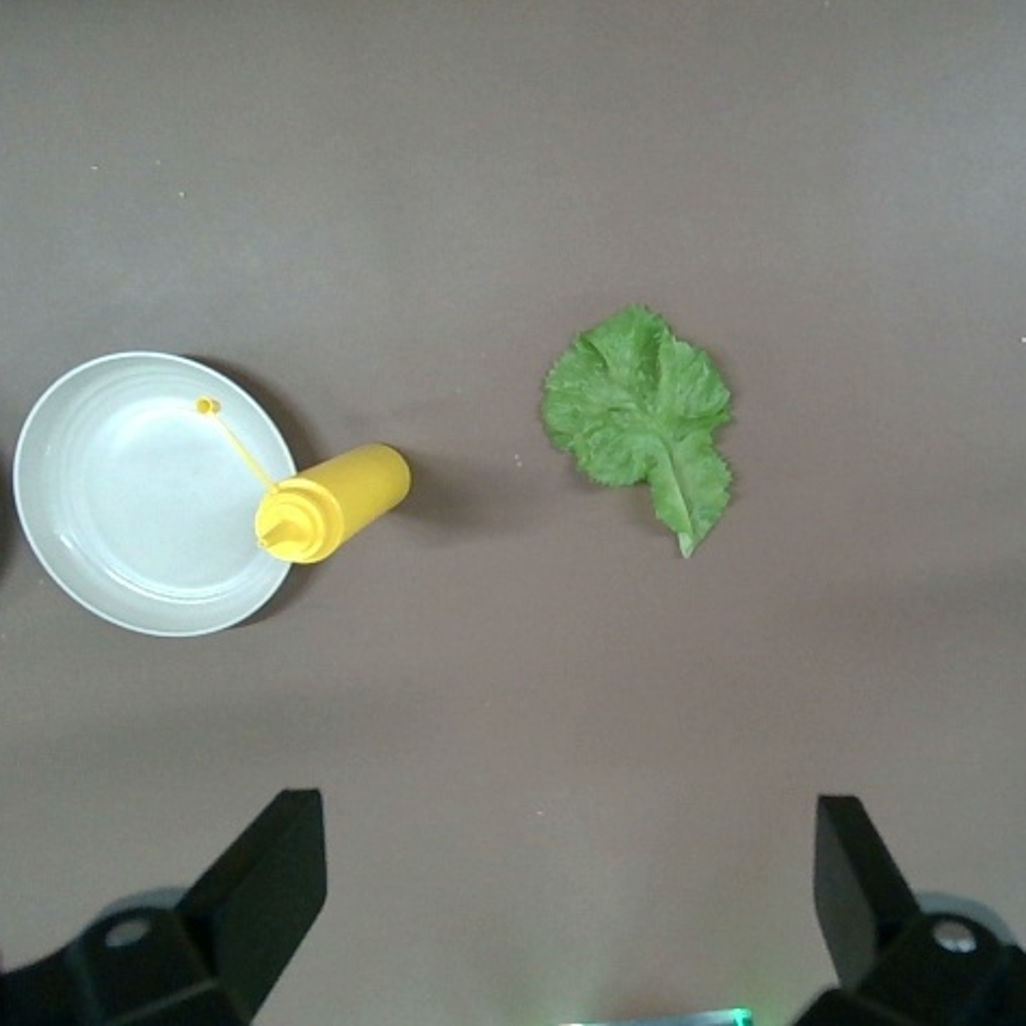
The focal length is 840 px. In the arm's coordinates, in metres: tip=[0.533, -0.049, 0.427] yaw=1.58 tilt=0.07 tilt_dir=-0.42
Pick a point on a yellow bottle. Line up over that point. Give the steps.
Yellow bottle: at (312, 511)
Spot straight below the gripper: (629, 485)
Gap right in the image: about -0.163 m
Gap up in the image: about 0.010 m (measured in the arm's xy plane; from this camera angle, the point appears below the landing spot)
Image right, in the arm's axes = (cos(yaw), sin(yaw)) = (cos(1.58), sin(1.58)) = (-0.009, 1.000)
Image up, in the arm's axes = (-sin(yaw), cos(yaw)) = (-1.000, -0.009)
Move = gap right * image right + gap up * image up = -0.163 * (-0.009, 1.000) + 0.010 * (-1.000, -0.009) = (-0.009, -0.163) m
Goal = tip + move = (0.533, -0.049) + (-0.009, -0.163) = (0.524, -0.212) m
Distance to move = sqrt((-0.009)^2 + (-0.163)^2) = 0.163 m
Lined up before moving (within 0.02 m)? 0.163 >= 0.02, so no
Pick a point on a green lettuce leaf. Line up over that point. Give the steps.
Green lettuce leaf: at (635, 403)
Spot straight below the gripper: (629, 485)
Gap right in the image: about 0.006 m
Gap up in the image: about 0.058 m
Image right, in the arm's axes = (cos(yaw), sin(yaw)) = (cos(1.58), sin(1.58)) = (-0.009, 1.000)
Image up, in the arm's axes = (-sin(yaw), cos(yaw)) = (-1.000, -0.009)
Move = gap right * image right + gap up * image up = 0.006 * (-0.009, 1.000) + 0.058 * (-1.000, -0.009) = (-0.058, 0.005) m
Goal = tip + move = (0.533, -0.049) + (-0.058, 0.005) = (0.475, -0.044) m
Distance to move = sqrt((-0.058)^2 + 0.005^2) = 0.058 m
Lined up before moving (within 0.02 m)? 0.058 >= 0.02, so no
